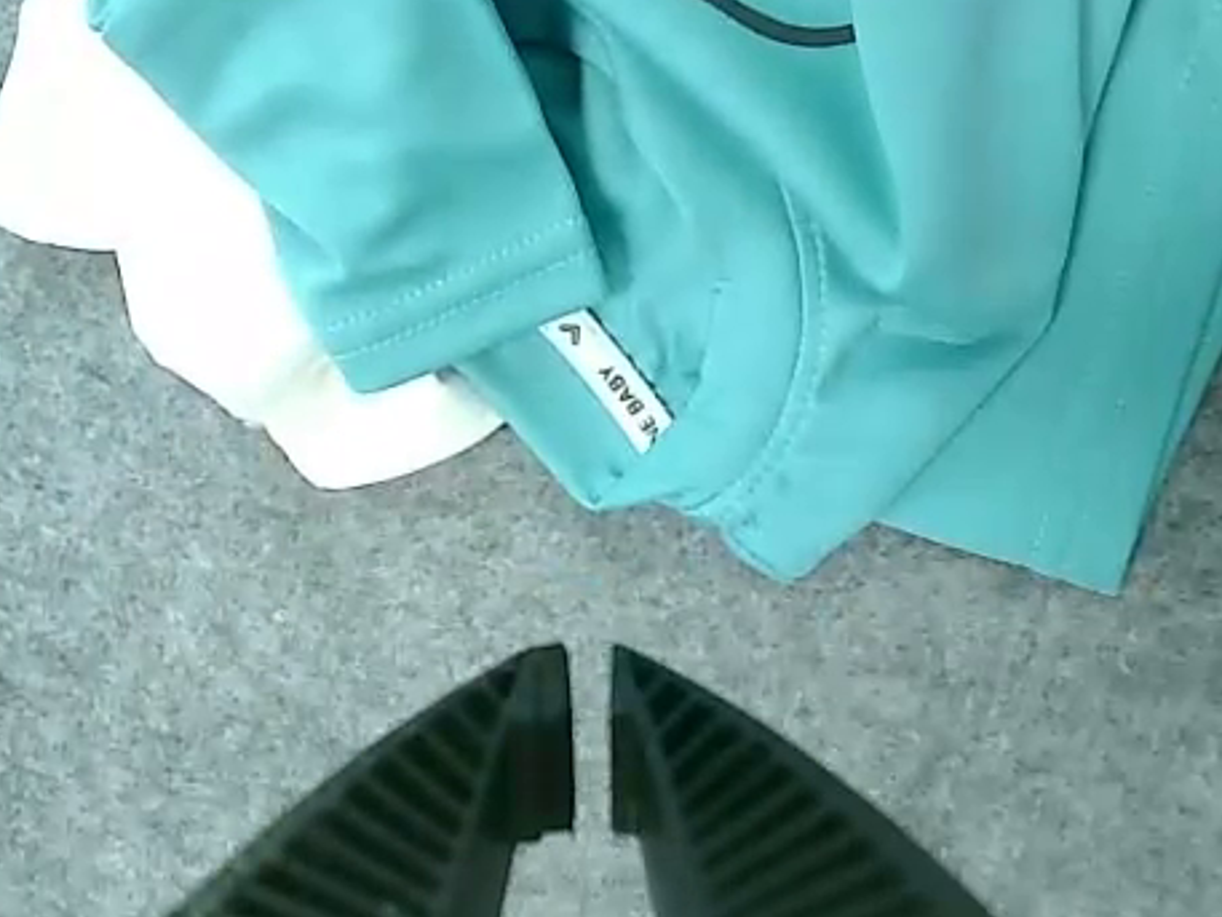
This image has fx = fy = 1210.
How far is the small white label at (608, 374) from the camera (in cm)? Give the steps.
Real size ≈ 3.2 cm
Edge pixels: (562, 317), (659, 437)
Size in pixels = √((659 - 562)² + (437 - 317)²) = 154 px
Depth = focal length · real size / size in pixels = 1210 · 3.2 / 154 = 25.1 cm
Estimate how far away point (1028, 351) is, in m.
0.24
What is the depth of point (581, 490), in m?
0.25
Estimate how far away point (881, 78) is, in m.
0.20
